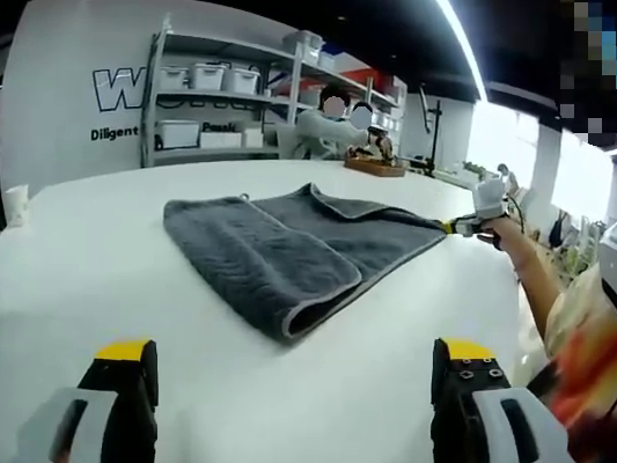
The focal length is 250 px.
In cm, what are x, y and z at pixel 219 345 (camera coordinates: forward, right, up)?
(17.7, -7.2, -9.4)

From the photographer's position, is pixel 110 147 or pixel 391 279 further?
pixel 110 147

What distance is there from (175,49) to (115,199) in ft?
7.795

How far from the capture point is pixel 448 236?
1.697ft

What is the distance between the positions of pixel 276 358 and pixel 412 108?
6.770m

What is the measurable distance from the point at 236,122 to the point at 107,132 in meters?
1.586

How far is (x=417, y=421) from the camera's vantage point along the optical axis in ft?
0.412

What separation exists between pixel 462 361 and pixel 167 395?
7.04 inches

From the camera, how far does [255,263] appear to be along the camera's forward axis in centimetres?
26.3

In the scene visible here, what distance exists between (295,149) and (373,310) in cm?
163.2

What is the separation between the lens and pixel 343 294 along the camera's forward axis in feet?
0.857

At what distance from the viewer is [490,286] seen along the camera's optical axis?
1.048ft

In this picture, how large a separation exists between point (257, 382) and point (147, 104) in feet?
8.784

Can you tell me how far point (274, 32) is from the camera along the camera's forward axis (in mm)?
2538

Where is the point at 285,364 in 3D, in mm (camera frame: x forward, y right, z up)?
(172, -17, -104)

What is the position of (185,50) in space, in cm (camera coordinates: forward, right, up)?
(181.3, -125.0, 193.3)

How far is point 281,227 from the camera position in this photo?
1.326 ft

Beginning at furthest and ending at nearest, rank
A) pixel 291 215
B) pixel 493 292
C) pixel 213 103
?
1. pixel 213 103
2. pixel 291 215
3. pixel 493 292

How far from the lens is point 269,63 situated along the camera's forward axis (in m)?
2.563

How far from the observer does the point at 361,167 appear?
132.5 centimetres

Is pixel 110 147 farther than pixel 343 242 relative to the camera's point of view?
Yes

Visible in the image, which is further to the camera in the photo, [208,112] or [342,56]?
[342,56]

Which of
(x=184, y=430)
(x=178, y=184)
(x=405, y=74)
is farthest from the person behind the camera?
(x=405, y=74)
